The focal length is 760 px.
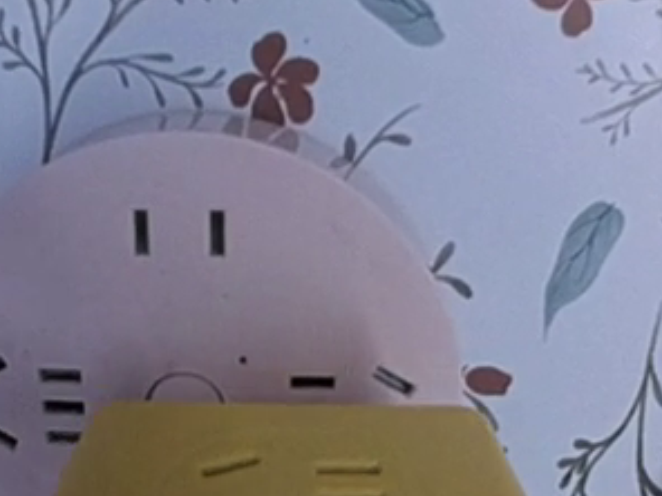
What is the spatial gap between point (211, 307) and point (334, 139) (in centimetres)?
4.4

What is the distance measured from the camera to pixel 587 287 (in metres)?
0.160

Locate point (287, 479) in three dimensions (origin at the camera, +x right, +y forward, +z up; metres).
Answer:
(-0.005, 0.086, -0.027)

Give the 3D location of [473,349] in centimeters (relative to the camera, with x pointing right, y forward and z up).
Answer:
(3.1, 16.3, -2.2)

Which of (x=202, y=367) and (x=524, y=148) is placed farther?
(x=524, y=148)

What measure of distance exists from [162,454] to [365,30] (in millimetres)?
91

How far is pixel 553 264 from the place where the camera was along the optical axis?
0.520 ft

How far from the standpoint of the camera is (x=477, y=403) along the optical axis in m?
0.166

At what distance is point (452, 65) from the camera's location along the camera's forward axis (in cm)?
14.7

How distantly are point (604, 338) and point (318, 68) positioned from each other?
0.282 ft

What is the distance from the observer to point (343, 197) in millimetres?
126

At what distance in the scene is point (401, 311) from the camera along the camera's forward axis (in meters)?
0.131

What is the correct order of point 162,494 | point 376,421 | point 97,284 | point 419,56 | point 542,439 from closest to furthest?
point 162,494
point 376,421
point 97,284
point 419,56
point 542,439

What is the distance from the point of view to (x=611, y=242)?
158 millimetres

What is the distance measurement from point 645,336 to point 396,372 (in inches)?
2.68

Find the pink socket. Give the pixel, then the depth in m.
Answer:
[168,284], 0.126 m

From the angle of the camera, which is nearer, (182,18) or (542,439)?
(182,18)

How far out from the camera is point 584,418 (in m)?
0.169
